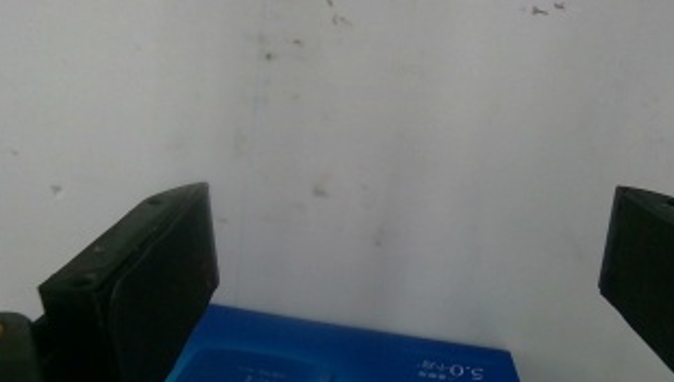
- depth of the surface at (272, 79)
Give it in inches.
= 10
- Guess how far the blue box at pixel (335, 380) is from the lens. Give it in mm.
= 220
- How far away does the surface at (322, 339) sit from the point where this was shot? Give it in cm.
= 26
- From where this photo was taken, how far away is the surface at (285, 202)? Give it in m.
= 0.26
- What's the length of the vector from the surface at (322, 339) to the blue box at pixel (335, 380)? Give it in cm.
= 4
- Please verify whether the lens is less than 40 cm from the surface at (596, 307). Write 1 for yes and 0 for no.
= 1
